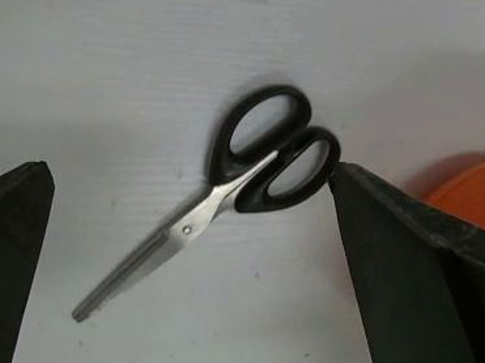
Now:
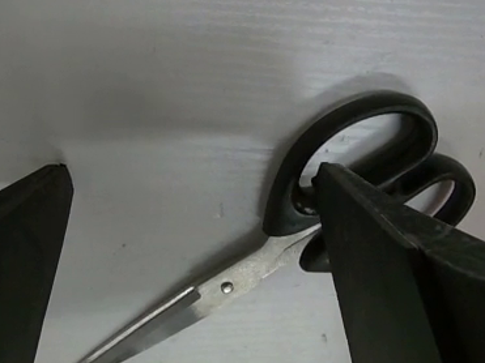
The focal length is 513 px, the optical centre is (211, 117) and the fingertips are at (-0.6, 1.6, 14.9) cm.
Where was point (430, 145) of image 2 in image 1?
[308, 116]
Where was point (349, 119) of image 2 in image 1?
[256, 100]
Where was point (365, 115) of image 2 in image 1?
[265, 97]
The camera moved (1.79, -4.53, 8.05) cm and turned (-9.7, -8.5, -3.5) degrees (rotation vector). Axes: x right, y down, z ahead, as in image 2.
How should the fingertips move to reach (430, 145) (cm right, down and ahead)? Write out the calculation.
Same point in image 1: (308, 116)
Lens distortion: small
With the camera's turn undone = (308, 116) rotated by (9.7, 8.5, 3.5) degrees = (394, 35)
Parallax in y = 35 − 145 = -110 px
Pixels from centre = 35 − 117 = -82 px
Depth = (focal length × move down − pixels from centre × move ahead) / parallax = (513 × (-4.53) − (-82) × 8.05) / (-110) = (-2323.89 − (-660.1)) / (-110) = -1663.79 / (-110) = 15.1 cm
Right of the camera = (x − centre x) × depth / focal length = (430 − 211) × 15.1 / 513 = 6.4 cm
Down from the camera = (y − centre y) × depth / focal length = (145 − 117) × 15.1 / 513 = 0.8 cm
From the fingertips = (right, down, depth) − fingertips = (6.4, 0.8, 15.1) − (-0.6, 1.6, 14.9) = (7.0, -0.8, 0.2) cm
Would the fingertips close on that exact spot? no
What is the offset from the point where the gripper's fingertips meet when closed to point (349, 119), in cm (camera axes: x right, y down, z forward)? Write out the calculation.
Same point in image 1: (256, 100)
Lens distortion: small
With the camera's turn undone = (256, 100) rotated by (9.7, 8.5, 3.5) degrees = (340, 15)
Parallax in y = 15 − 119 = -104 px
Pixels from centre = 15 − 117 = -102 px
Depth = (focal length × move down − pixels from centre × move ahead) / parallax = (513 × (-4.53) − (-102) × 8.05) / (-104) = (-2323.89 − (-821.1)) / (-104) = -1502.79 / (-104) = 14.4 cm
Right of the camera = (x − centre x) × depth / focal length = (349 − 211) × 14.4 / 513 = 3.9 cm
Down from the camera = (y − centre y) × depth / focal length = (119 − 117) × 14.4 / 513 = 0.1 cm
From the fingertips = (right, down, depth) − fingertips = (3.9, 0.1, 14.4) − (-0.6, 1.6, 14.9) = (4.5, -1.5, -0.5) cm
Would the fingertips close on that exact spot? maybe
